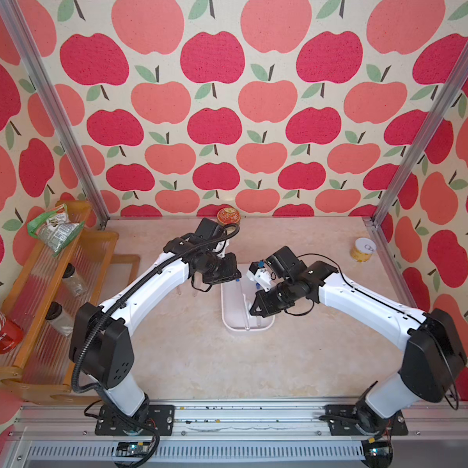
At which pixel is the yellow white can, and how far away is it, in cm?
(363, 249), 105.3 cm
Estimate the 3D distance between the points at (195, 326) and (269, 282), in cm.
31.7
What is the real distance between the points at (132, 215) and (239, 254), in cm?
51.9
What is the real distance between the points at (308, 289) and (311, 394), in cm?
38.4
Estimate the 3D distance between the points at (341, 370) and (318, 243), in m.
0.483
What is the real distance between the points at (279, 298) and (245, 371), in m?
0.283
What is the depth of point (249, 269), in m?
0.790
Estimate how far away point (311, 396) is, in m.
0.796
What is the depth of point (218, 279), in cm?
74.4
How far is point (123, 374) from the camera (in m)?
0.487
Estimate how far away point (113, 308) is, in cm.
46.9
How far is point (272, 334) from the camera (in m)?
0.904
